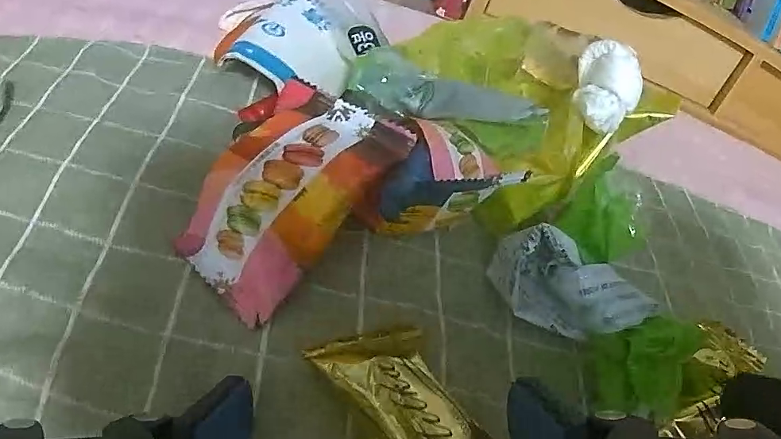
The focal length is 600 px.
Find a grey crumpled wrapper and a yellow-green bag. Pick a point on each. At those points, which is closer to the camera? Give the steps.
Grey crumpled wrapper: at (565, 284), depth ~ 20.7 cm
Yellow-green bag: at (477, 51), depth ~ 29.3 cm
Depths: 20.7 < 29.3
Closer to the camera: grey crumpled wrapper
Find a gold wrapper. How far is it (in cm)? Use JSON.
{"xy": [422, 427], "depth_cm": 15.8}
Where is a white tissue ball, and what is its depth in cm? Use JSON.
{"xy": [608, 82], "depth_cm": 26.4}
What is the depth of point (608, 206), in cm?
22.8
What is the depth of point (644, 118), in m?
0.280
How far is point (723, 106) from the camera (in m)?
0.459
